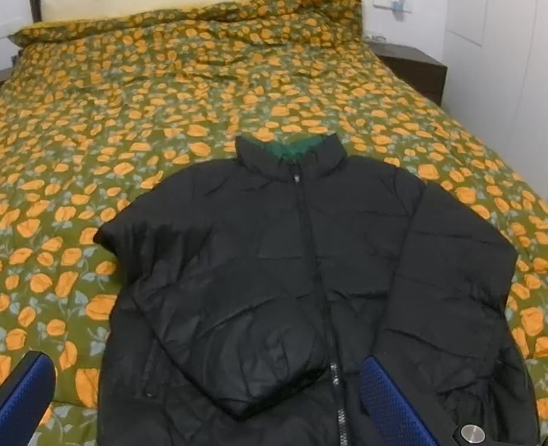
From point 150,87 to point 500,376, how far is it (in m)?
1.211

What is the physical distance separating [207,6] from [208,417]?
166.4cm

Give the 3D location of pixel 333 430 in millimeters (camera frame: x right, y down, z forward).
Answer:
(64, 192, 301)

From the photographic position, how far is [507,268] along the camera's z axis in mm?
421

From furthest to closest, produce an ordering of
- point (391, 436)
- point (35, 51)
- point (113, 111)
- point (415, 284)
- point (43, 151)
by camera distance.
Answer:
point (35, 51) > point (113, 111) > point (43, 151) > point (415, 284) > point (391, 436)

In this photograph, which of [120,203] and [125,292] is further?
[120,203]

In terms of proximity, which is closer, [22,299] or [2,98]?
[22,299]

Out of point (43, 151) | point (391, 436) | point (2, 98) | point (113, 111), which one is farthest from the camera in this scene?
point (2, 98)

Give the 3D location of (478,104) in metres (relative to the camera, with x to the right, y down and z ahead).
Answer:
(1.189, -0.680, 1.762)

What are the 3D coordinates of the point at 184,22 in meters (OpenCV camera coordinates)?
(-0.360, -0.914, 1.430)

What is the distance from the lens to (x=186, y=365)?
0.339 m

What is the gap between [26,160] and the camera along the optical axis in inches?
28.67

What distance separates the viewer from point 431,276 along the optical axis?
0.442m

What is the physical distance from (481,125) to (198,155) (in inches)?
68.85

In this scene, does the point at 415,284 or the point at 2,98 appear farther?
the point at 2,98

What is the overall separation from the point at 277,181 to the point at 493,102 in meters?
1.662

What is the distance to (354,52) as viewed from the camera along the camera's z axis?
1490 millimetres

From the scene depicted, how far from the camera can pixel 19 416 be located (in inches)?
2.65

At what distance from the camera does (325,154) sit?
68.4 centimetres

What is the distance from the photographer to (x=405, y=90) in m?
1.169

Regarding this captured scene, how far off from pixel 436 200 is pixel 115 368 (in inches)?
21.42

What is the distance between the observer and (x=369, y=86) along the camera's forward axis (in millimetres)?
1160

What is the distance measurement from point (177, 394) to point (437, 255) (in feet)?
1.241
